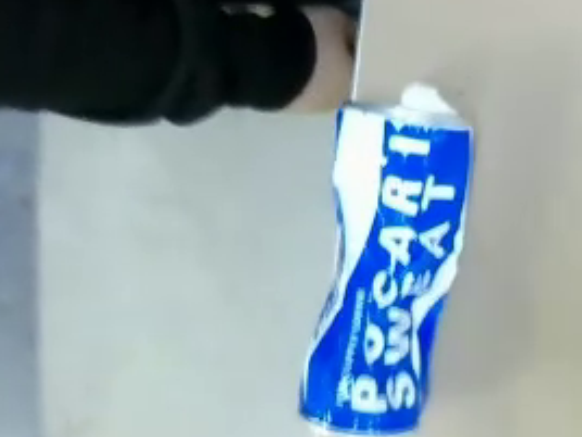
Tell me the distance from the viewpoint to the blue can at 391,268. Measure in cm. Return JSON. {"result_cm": 28.7}
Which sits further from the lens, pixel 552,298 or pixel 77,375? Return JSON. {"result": "pixel 77,375"}
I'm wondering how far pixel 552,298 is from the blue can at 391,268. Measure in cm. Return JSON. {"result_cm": 6.8}
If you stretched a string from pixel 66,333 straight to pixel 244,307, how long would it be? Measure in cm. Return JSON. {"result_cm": 46.3}
